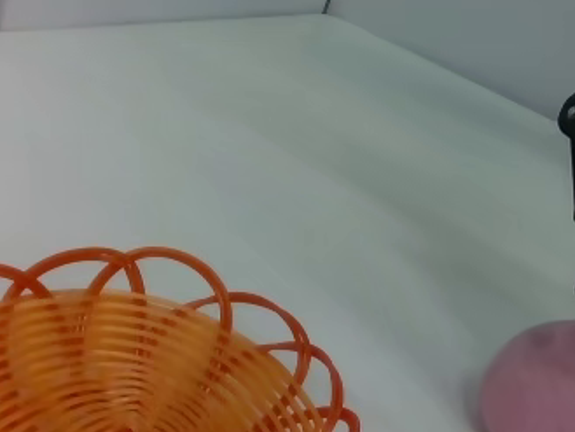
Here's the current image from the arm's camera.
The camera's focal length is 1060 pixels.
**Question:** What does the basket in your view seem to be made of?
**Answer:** It seems to be made of thin woven strands, probably plastic.

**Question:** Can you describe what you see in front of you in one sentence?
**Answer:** An orange woven basket with a looped rim sits at the lower left of a plain white surface, with a rounded pink object at the lower right and part of something black at the right edge.

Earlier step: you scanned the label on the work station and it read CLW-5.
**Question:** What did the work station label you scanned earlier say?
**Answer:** It said CLW-5.

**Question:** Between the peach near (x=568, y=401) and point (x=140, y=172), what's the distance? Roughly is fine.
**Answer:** 9 inches.

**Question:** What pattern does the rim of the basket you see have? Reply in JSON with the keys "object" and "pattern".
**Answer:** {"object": "basket rim", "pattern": "overlapping open loops"}

